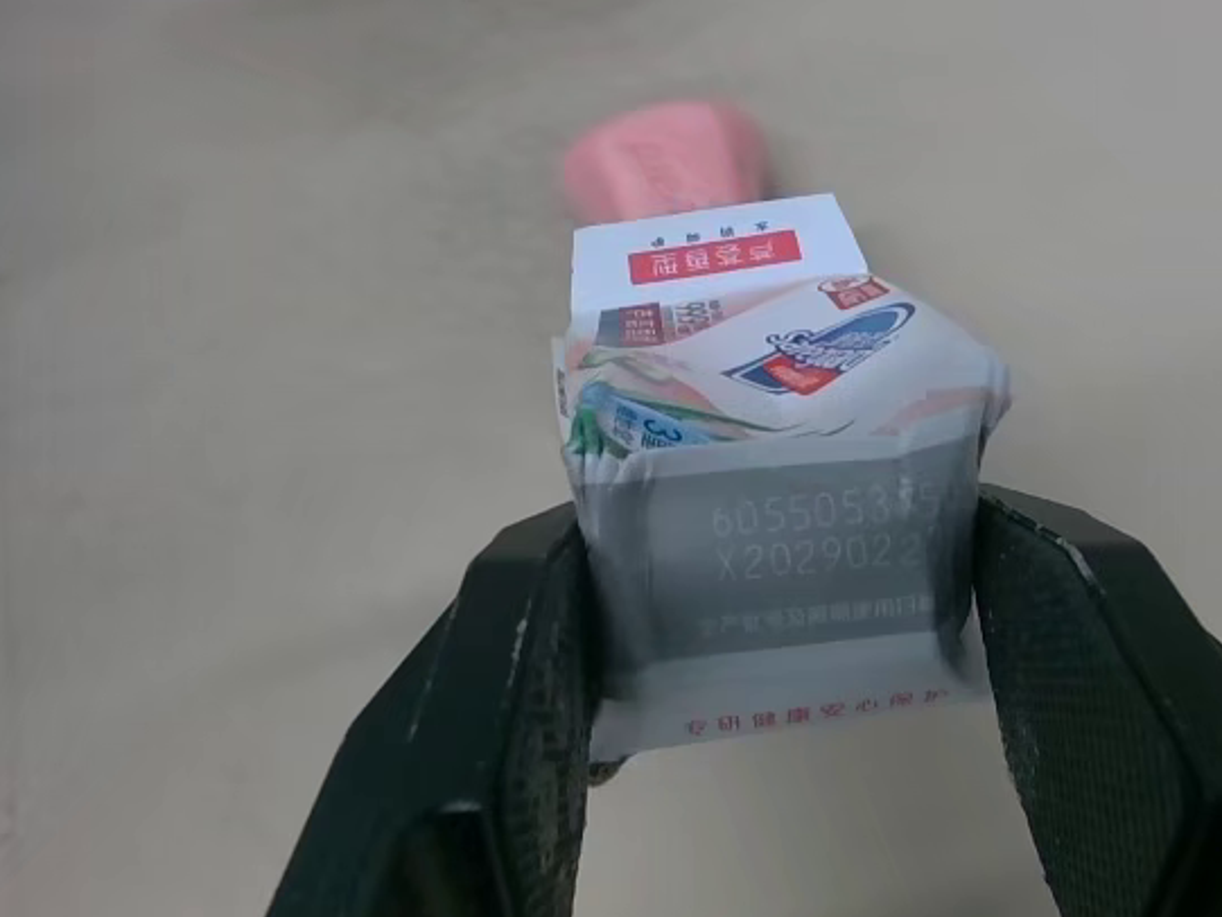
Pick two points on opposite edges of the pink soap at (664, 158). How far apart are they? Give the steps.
Physical span ≈ 4.3 cm
Opposite edges: (563, 174), (762, 144)
Span in pixels = √((762 - 563)² + (174 - 144)²) = 201 px
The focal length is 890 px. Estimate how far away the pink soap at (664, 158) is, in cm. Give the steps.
Distance = focal length × physical span / span in pixels = 890 × 4.3 / 201 = 19.0 cm
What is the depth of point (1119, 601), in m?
0.069
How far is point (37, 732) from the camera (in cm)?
17.1
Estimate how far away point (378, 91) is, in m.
0.231
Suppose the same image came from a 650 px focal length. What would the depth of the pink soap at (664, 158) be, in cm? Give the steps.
Distance = focal length × physical span / span in pixels = 650 × 4.3 / 201 = 13.9 cm
